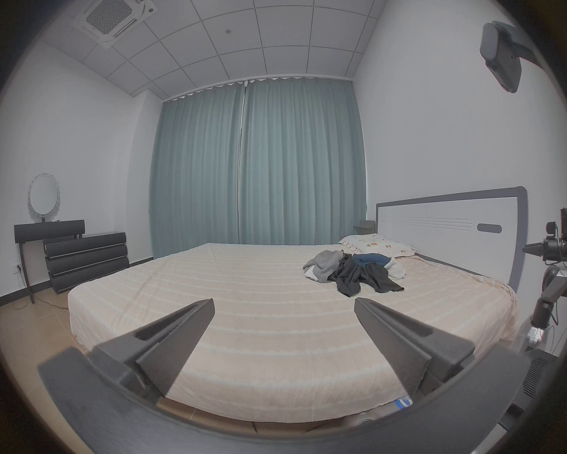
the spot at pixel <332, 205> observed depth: 1.91 metres
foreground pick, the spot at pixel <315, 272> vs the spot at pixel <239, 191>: The spot at pixel <315, 272>
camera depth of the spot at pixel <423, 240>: 0.87 metres
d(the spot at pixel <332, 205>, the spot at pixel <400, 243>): 1.01 metres
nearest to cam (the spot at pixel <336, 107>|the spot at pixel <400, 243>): The spot at pixel <400, 243>
